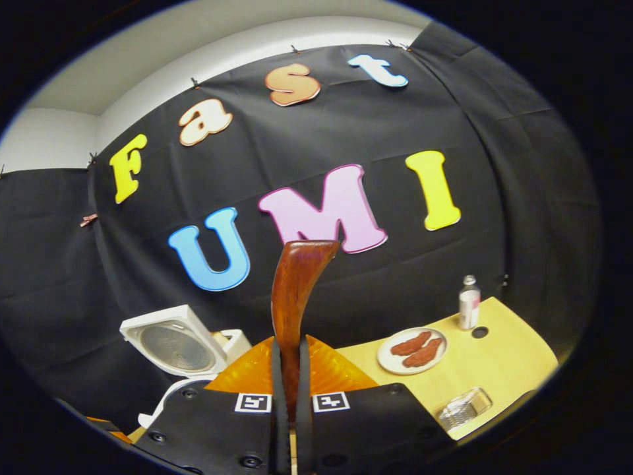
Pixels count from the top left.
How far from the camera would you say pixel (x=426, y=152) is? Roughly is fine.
about 63 cm

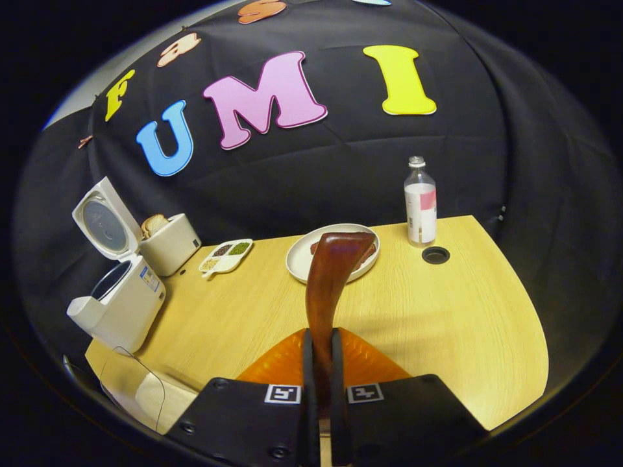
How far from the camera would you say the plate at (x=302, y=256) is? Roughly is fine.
about 46 cm

